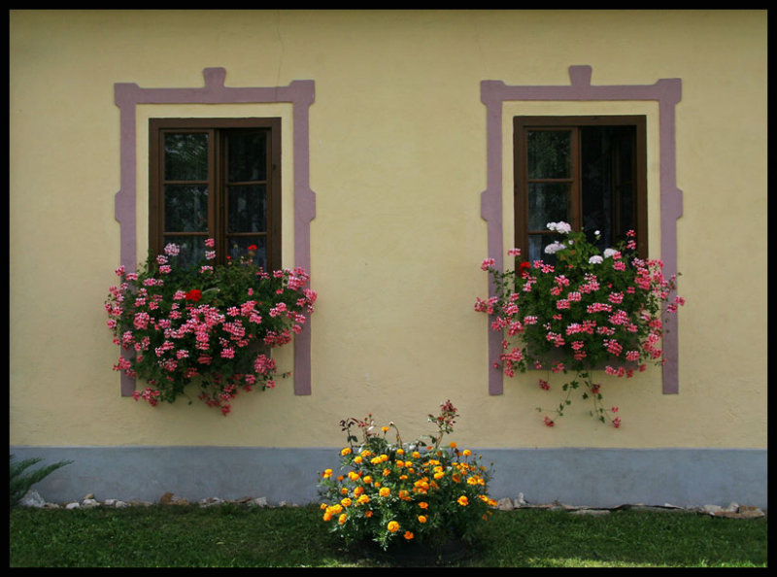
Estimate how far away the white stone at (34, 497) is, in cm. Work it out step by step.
Endpoints: (19, 501), (46, 501)
Actual span ≈ 18.9 cm
Apparent span = 46 − 19 = 27 px
Focal length ≈ 820 px
Distance from the camera = focal length × actual span / apparent span = 820 × 18.9 / 27 = 574.0 cm
